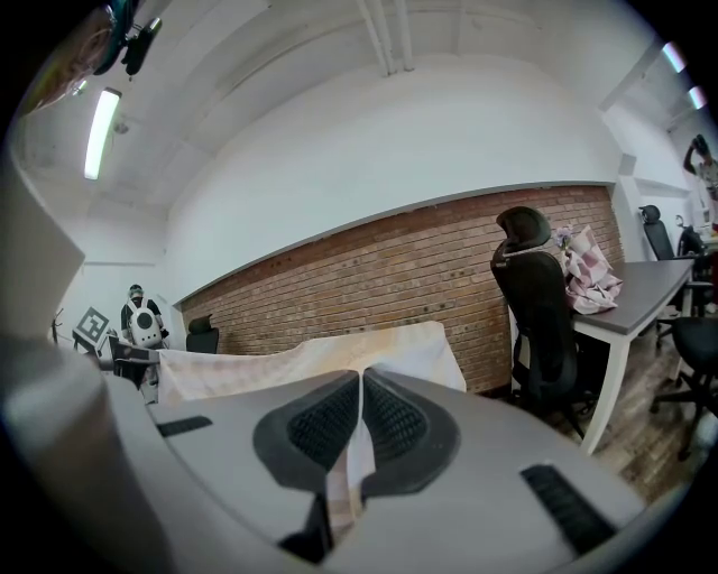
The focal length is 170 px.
Input: I'd like to know which is nearer the camera: the spot at (499, 295) or the spot at (251, 317).
Output: spot at (499, 295)
Input: In this picture, how far from the camera is the spot at (416, 240) (cm)? Number only.
Output: 104.7
Input: Is the spot at (396, 277) in excess of 60 cm from the lens?
Output: yes
Input: How far is the spot at (220, 323) from where the picture was taken (cm)? Number only.
Output: 159.1
Input: Find the distance between the spot at (396, 277) and the spot at (416, 240). (in cm) Number only.
Output: 27.4
Input: What is the Euclidean distance between the spot at (220, 323) and the spot at (388, 324) (cm)? Number only.
Output: 188.4
Input: Checking: how far is the spot at (499, 295) from the spot at (251, 317) (cm)? Number only.
Output: 202.3
Input: Could you estimate how far the spot at (388, 324) is from the camera (cm)? Number only.
Output: 111.0
